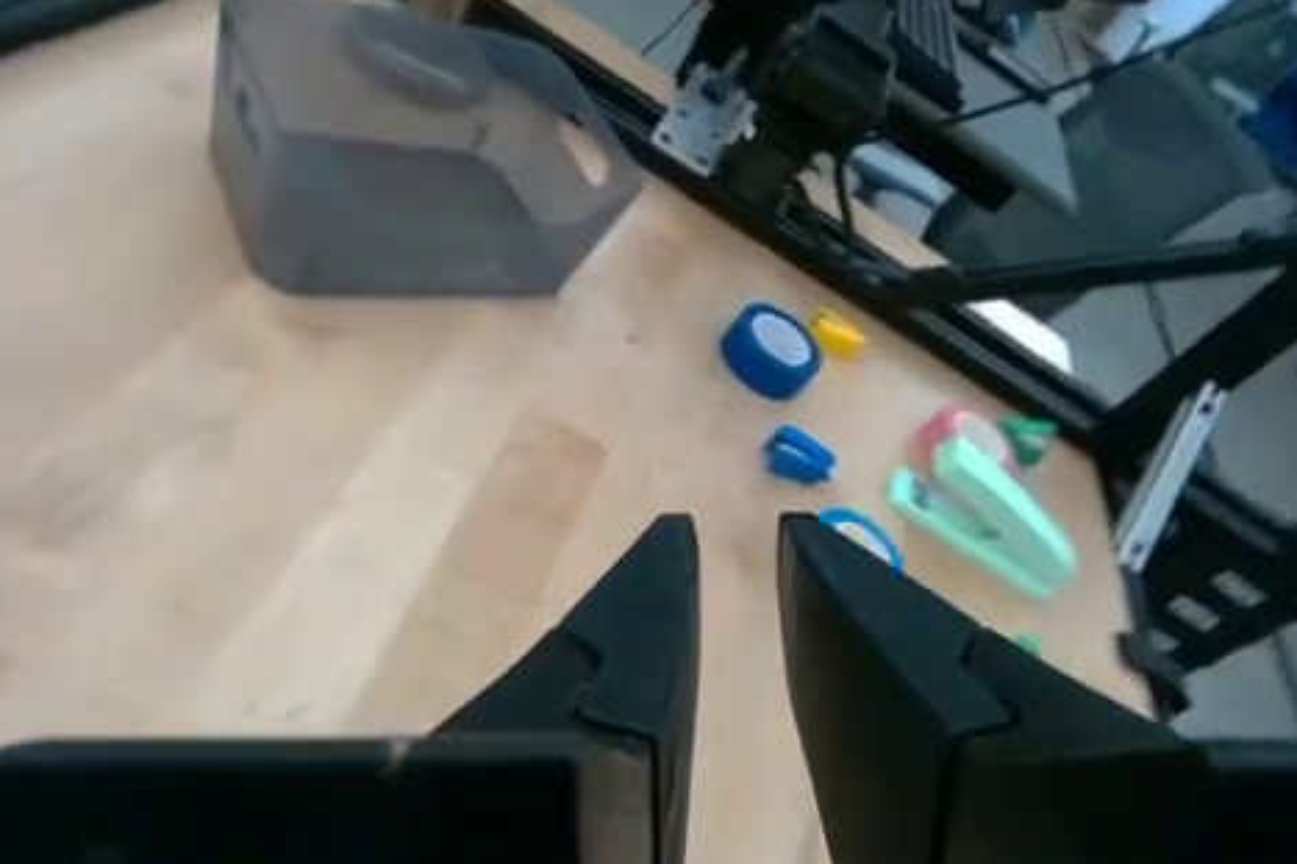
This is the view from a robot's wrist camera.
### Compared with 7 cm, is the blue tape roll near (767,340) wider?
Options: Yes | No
No

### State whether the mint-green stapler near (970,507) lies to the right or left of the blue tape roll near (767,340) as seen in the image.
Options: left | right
right

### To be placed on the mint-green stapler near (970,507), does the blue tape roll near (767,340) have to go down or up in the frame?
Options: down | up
down

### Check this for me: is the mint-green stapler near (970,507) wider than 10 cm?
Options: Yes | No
No

